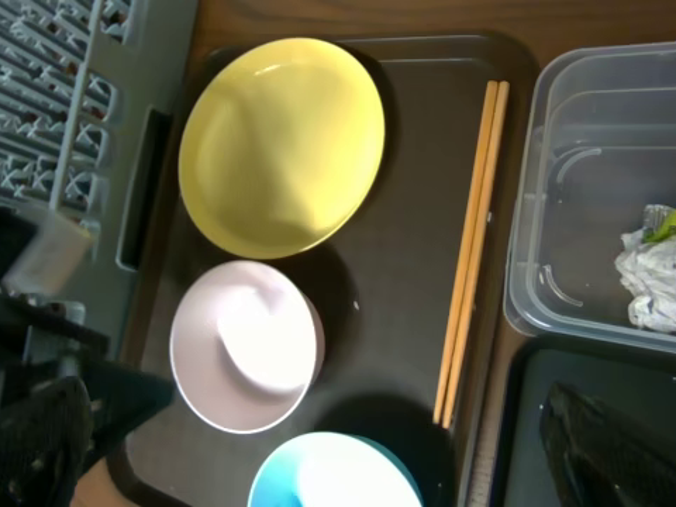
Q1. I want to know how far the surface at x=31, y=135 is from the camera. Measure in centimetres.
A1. The surface at x=31, y=135 sits 47.1 centimetres from the camera.

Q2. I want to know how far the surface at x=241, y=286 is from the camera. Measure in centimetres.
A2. The surface at x=241, y=286 sits 34.8 centimetres from the camera.

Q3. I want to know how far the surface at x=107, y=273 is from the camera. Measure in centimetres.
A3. The surface at x=107, y=273 sits 38.3 centimetres from the camera.

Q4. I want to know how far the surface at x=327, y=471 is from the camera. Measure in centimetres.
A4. The surface at x=327, y=471 sits 30.7 centimetres from the camera.

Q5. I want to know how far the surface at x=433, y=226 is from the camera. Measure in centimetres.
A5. The surface at x=433, y=226 sits 33.1 centimetres from the camera.

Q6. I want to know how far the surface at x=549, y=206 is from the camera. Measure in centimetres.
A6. The surface at x=549, y=206 sits 30.6 centimetres from the camera.

